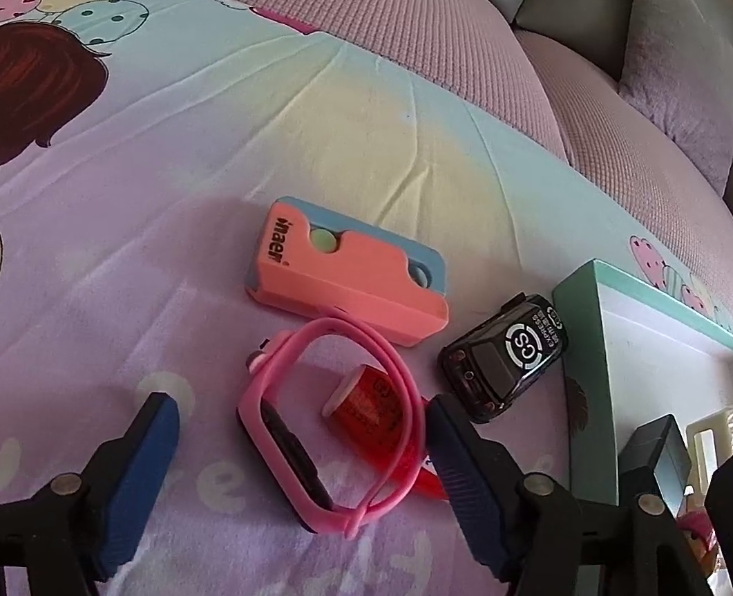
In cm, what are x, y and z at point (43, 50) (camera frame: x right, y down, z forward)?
(-16.1, -13.1, 14.4)

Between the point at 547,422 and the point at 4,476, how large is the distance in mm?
203

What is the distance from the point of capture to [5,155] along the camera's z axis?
11.4 centimetres

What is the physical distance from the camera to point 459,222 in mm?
202

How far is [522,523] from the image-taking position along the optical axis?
7.2cm

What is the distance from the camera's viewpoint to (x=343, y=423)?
12.3cm

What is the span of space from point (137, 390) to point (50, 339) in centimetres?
3.3

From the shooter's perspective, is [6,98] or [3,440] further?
[6,98]

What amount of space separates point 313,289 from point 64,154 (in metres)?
0.11

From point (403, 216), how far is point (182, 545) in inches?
6.10

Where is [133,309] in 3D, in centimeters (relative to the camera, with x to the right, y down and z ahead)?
(-7.3, 0.4, 11.9)

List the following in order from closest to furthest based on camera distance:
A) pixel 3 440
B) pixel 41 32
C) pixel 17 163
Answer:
pixel 3 440 → pixel 17 163 → pixel 41 32

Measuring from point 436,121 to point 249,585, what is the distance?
247mm

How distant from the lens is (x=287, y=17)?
25.0 cm

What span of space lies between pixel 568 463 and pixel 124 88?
0.866ft

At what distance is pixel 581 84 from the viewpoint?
537 mm

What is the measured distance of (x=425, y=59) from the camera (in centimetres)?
31.3

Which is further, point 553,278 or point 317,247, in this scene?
point 553,278

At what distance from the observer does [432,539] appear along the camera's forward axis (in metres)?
0.13

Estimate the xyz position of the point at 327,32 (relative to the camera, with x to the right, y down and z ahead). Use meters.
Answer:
(-0.022, -0.197, 0.271)

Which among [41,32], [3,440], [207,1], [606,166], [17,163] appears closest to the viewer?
[3,440]

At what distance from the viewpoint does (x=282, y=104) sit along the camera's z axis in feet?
0.62

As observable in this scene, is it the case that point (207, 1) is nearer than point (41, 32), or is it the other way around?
point (41, 32)
